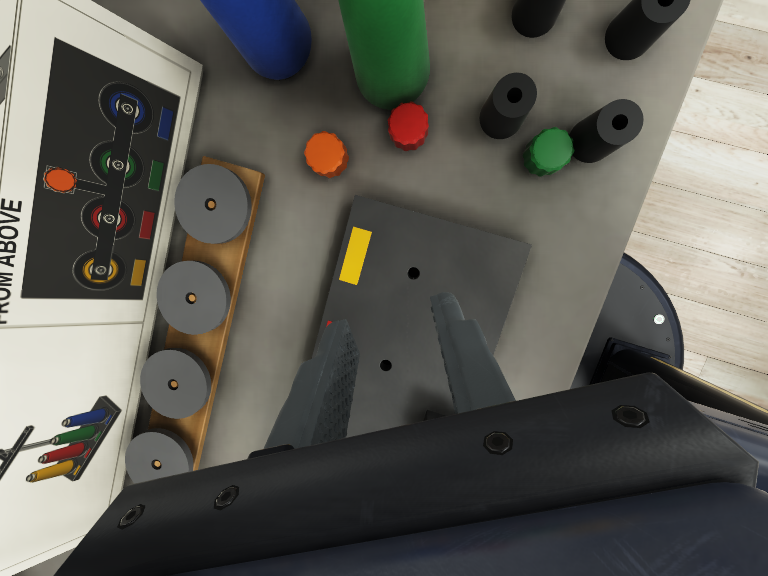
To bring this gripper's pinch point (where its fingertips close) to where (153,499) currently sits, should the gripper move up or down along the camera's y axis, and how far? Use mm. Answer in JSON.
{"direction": "down", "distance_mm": 25}

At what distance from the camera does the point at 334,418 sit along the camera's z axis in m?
0.108

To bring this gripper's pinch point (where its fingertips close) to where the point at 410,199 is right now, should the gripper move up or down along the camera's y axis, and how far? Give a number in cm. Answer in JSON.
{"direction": "up", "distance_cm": 8.5}

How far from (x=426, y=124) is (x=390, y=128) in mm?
25

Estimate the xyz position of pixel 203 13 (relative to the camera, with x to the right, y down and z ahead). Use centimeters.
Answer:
(-13.8, -21.0, 25.8)

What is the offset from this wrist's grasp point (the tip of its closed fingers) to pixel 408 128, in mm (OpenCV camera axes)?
(13, -128, 79)

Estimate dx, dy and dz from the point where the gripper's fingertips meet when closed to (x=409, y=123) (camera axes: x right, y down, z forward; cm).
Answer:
(1.3, -13.1, 7.8)

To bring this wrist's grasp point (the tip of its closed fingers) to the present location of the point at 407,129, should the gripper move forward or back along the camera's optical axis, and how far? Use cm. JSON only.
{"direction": "forward", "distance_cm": 7.9}

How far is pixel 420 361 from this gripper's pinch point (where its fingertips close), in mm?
104

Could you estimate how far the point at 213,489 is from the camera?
0.215 ft

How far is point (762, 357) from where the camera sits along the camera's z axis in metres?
0.962

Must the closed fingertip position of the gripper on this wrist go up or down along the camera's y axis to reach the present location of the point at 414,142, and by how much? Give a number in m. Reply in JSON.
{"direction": "up", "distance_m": 0.119}

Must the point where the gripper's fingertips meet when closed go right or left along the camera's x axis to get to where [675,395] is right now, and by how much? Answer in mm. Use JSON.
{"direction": "right", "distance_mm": 42}

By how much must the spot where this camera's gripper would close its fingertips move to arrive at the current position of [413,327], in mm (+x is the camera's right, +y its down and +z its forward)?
(17, 11, 92)

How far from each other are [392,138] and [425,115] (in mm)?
28

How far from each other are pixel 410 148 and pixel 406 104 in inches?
1.14

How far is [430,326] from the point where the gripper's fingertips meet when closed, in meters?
0.095

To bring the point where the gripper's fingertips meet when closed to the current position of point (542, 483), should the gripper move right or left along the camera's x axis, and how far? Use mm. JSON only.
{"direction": "right", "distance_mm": 18}

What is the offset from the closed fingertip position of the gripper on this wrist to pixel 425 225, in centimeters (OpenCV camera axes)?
(2.5, -6.1, 8.2)

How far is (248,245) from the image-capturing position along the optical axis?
0.274 m
